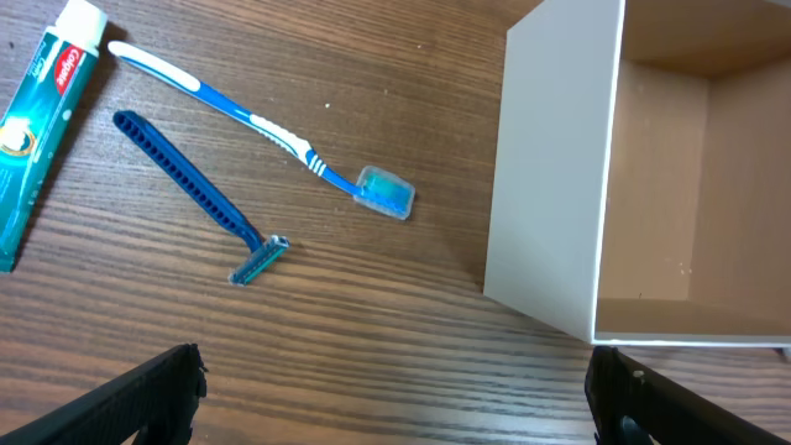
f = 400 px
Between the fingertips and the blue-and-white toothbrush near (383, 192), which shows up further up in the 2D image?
The blue-and-white toothbrush near (383, 192).
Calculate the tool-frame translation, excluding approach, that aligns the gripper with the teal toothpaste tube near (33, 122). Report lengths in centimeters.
Left 17.8 centimetres, up 3.1 centimetres.
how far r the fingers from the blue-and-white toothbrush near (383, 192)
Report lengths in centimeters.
15.6 centimetres.
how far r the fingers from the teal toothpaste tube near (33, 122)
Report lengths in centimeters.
22.1 centimetres.
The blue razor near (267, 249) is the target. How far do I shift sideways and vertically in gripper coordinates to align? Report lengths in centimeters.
Left 7.0 centimetres, down 3.7 centimetres.
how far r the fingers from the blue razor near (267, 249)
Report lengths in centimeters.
14.5 centimetres.
